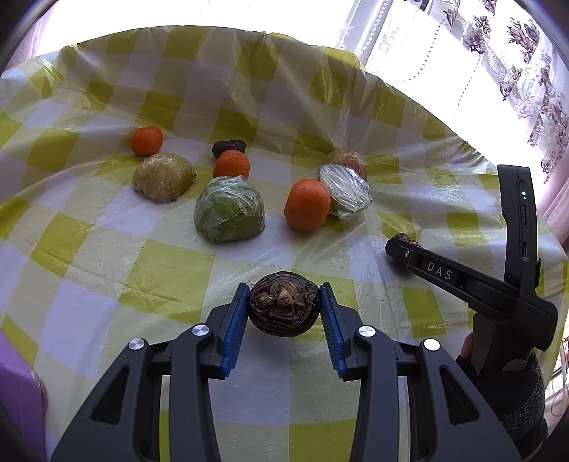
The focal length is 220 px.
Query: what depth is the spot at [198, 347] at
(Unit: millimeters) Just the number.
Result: 66
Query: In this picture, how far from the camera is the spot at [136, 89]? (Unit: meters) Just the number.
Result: 0.196
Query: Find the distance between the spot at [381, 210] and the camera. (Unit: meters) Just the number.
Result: 0.270
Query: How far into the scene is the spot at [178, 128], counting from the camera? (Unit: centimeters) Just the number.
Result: 24.3
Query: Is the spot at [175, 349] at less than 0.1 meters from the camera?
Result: Yep
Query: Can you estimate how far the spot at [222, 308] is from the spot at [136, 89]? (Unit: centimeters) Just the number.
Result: 31.0
